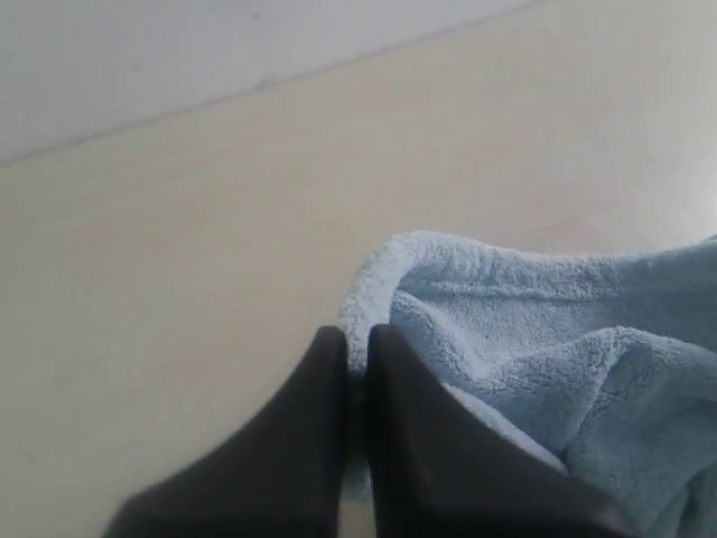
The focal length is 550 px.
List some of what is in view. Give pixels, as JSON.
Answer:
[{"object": "towel", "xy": [537, 325]}]

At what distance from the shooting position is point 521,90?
594 mm

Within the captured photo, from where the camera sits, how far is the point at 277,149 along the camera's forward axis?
1.596 feet

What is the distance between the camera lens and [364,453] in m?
0.116

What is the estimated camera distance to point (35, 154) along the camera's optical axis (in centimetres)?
42.1

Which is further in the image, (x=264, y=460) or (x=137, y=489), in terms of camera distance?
(x=137, y=489)

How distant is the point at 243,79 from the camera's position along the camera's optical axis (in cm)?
49.2

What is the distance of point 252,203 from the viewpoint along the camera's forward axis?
0.445 metres

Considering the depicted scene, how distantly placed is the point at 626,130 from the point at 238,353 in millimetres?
453

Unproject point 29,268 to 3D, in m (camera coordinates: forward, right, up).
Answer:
(0.380, -0.223, -0.017)

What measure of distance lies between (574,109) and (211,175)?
0.381 metres

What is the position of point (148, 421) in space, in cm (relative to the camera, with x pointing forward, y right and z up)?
(32.8, -12.3, -10.5)

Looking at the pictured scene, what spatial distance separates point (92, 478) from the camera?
30.6 centimetres

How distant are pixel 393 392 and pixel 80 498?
28.6cm

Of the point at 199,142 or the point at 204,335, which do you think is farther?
the point at 199,142

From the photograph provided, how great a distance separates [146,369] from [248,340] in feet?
0.212

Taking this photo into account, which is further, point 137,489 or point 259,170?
point 259,170

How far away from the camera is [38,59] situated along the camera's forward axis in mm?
365
